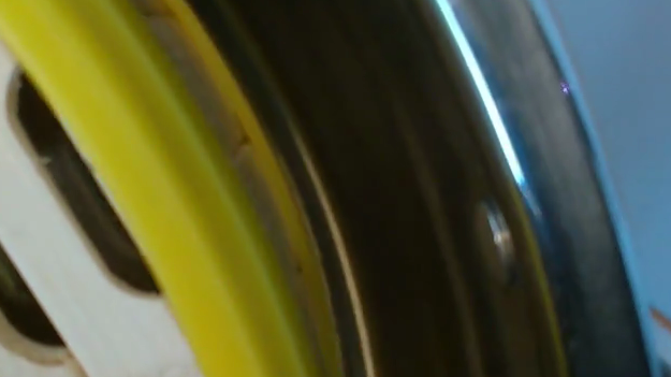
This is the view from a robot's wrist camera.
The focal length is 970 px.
Pixel (630, 122) — depth in cm? Roughly 15.6 centimeters.
Is pixel (134, 160) out past 3 centimeters from the camera? (Y/N) Y
How far back from the lens is pixel (270, 375) in cm? Maybe 7.2 centimeters.
distance camera pixel (584, 42)
I need it in cm. It's 15.5 centimeters away.
Nearer to camera: pixel (614, 173), or pixel (113, 149)? Pixel (113, 149), it seems.
How far back from the lens is pixel (584, 77) in cm? About 15.5 centimeters.
Let me check the distance from pixel (614, 173) to pixel (113, 149). I need it in cm. It's about 10.7 centimeters.
